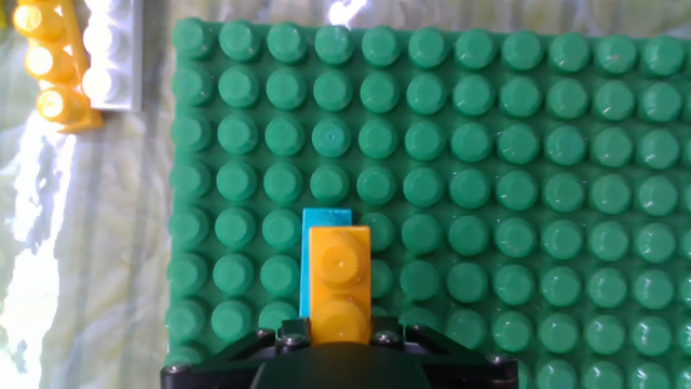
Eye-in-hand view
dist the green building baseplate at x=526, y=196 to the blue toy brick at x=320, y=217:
0.137 meters.
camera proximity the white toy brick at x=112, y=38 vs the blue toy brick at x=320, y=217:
The blue toy brick.
